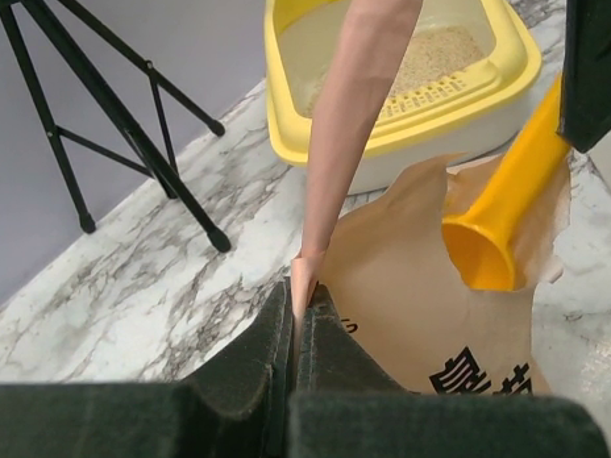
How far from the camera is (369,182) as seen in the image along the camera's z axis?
533 millimetres

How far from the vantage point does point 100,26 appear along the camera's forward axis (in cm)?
55.8

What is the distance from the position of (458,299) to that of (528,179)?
0.257 ft

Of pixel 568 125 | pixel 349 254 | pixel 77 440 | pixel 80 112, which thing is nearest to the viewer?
pixel 77 440

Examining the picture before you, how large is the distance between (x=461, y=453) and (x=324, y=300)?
0.324 feet

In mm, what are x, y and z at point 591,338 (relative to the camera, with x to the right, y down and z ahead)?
(208, 80, 364)

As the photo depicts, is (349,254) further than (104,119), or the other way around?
(104,119)

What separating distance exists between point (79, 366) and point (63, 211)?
24.0cm

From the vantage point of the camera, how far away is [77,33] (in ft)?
2.07

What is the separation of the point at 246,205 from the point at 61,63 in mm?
273

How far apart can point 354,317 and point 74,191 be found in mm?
596

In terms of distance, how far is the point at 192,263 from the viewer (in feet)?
1.92

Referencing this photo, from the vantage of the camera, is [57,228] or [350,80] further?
[57,228]

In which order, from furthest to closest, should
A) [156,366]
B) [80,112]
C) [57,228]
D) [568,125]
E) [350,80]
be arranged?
[57,228] → [80,112] → [156,366] → [568,125] → [350,80]

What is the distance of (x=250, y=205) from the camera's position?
61.7 centimetres

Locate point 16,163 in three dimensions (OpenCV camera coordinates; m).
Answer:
(-0.352, -0.079, 0.639)

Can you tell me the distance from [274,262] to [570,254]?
0.28 metres

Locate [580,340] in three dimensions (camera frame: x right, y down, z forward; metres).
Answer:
(0.201, 0.081, 0.366)

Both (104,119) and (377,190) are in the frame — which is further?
(104,119)

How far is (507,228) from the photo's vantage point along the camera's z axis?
8.71 inches

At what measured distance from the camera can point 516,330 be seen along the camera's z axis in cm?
19.4

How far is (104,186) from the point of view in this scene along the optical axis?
0.71 metres

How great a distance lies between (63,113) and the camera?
63.1 centimetres
